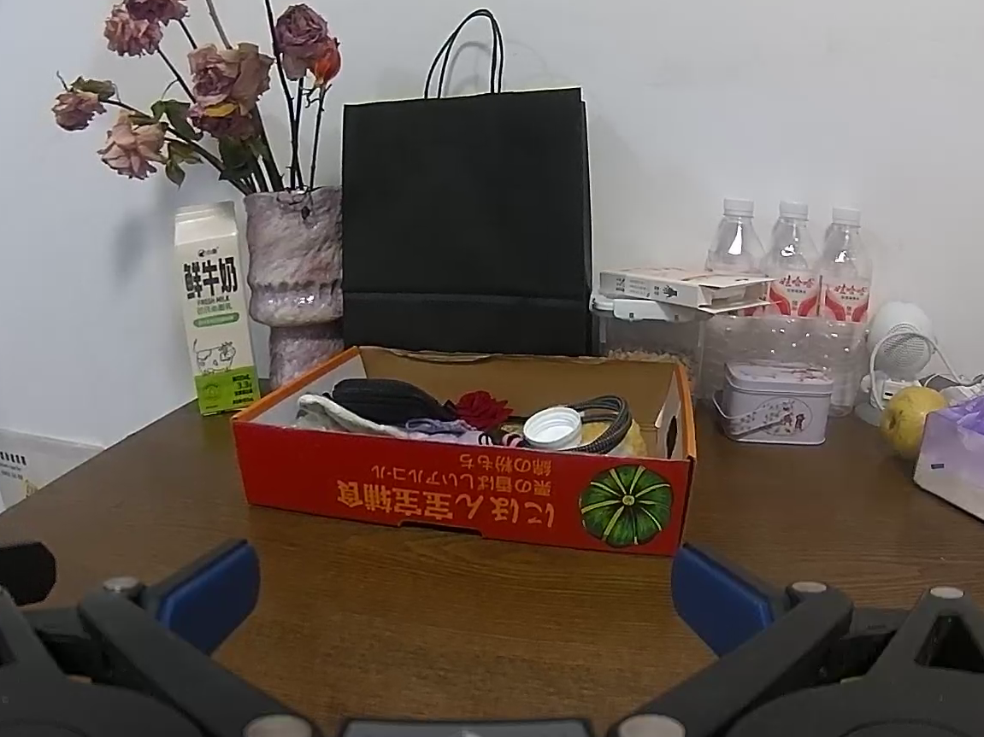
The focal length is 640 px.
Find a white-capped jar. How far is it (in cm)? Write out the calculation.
Pixel: (551, 427)
Endpoints: (524, 426), (580, 426)
Size in the image = 580 - 524 = 56 px
True size ≈ 4.0 cm
Distance from the camera = focal length * true size / size in the image = 640 * 4.0 / 56 = 45.7 cm
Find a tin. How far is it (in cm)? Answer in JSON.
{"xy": [778, 400], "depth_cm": 54.3}
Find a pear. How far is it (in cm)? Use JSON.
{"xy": [910, 408], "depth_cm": 47.5}
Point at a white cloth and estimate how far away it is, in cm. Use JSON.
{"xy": [342, 414], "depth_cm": 45.5}
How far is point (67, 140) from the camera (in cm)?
82.3
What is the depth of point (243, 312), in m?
0.664
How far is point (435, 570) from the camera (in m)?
0.390
